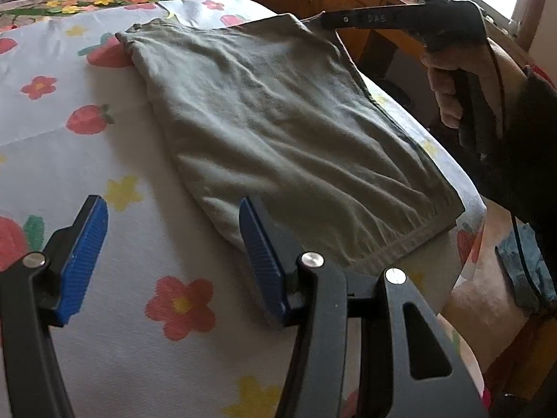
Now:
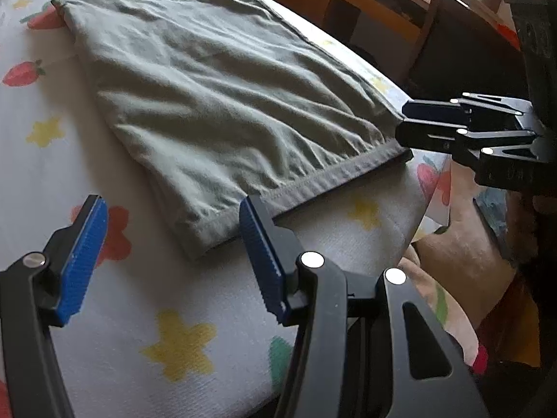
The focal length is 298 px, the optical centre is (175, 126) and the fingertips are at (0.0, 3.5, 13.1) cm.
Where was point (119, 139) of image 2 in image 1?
[206, 214]
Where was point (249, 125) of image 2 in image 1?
[327, 203]
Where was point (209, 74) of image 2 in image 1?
[286, 141]
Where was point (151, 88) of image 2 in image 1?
[233, 154]
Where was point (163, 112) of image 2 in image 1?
[245, 181]
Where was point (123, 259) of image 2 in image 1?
[209, 331]
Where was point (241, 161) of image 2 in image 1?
[319, 240]
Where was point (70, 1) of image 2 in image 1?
[137, 38]
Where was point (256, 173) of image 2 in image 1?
[332, 251]
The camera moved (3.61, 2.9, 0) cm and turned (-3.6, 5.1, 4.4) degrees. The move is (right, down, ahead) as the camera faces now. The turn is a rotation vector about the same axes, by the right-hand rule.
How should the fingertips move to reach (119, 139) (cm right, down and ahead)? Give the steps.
In image 1: (206, 214)
Lens distortion: small
With the camera's turn undone = (206, 214) rotated by (3.6, -5.1, -4.4) degrees = (185, 192)
Parallax in x = 185 - 119 = 66 px
Pixels from centre = 185 - 175 = 10 px
Depth = (focal length * move right - pixels from centre * move ahead) / parallax = (298 * 3.61 - 10 * 0) / 66 = (1075.78 - 0) / 66 = 1075.78 / 66 = 16.3 cm
Right of the camera = (x - centre x) * depth / focal length = (119 - 175) * 16.3 / 298 = -3.1 cm
Down from the camera = (y - centre y) * depth / focal length = (139 - 126) * 16.3 / 298 = 0.7 cm
From the fingertips = (right, down, depth) - fingertips = (-3.1, 0.7, 16.3) - (0.0, 3.5, 13.1) = (-3.1, -2.8, 3.2) cm
Would the fingertips close on that exact spot? no
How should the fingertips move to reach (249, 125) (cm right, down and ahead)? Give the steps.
In image 1: (327, 203)
Lens distortion: too large to triangulate
Depth by eye ~ 16.4 cm
Right of the camera = (x - centre x) * depth / focal length = (249 - 175) * 16.4 / 298 = 4.1 cm
Down from the camera = (y - centre y) * depth / focal length = (125 - 126) * 16.4 / 298 = -0.1 cm
From the fingertips = (right, down, depth) - fingertips = (4.1, -0.1, 16.4) - (0.0, 3.5, 13.1) = (4.1, -3.6, 3.3) cm
Would the fingertips close on that exact spot? no
